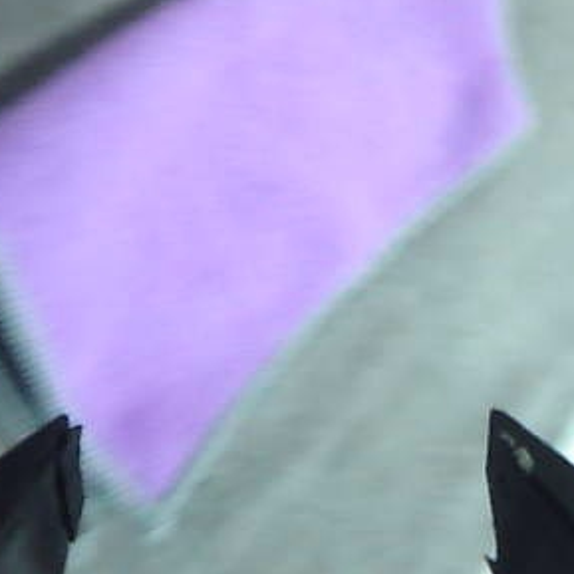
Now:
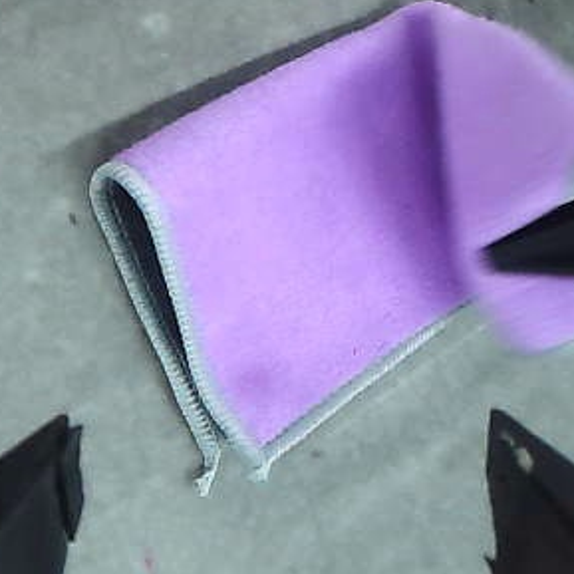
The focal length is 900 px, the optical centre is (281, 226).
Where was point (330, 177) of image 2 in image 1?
[194, 167]
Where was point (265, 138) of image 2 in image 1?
[116, 129]
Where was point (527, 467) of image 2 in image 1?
on the gripper
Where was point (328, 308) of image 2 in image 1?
[203, 320]
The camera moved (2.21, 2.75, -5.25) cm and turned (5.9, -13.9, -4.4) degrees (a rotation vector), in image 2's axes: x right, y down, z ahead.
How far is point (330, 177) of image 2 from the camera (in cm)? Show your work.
In image 1: (194, 167)
Lens distortion: small
Without the rotation = (194, 167) rotated by (-5.9, 13.9, 4.4) degrees = (415, 262)
Shift in x = 415 - 330 = 85 px
Pixels from centre = 415 - 281 = 134 px
Depth = (focal length * move right - pixels from centre * move ahead) / shift = (900 * 2.21 - 134 * (-5.25)) / 85 = (1989 - (-703.5)) / 85 = 2692.5 / 85 = 31.7 cm
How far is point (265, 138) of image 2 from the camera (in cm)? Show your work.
In image 1: (116, 129)
Lens distortion: small
Without the rotation = (116, 129) rotated by (-5.9, 13.9, 4.4) degrees = (341, 219)
Shift in y = 219 - 138 = 81 px
Pixels from centre = 219 - 226 = -7 px
Depth = (focal length * move down - pixels from centre * move ahead) / shift = (900 * 2.75 - (-7) * (-5.25)) / 81 = (2475 - 36.75) / 81 = 2438.25 / 81 = 30.1 cm
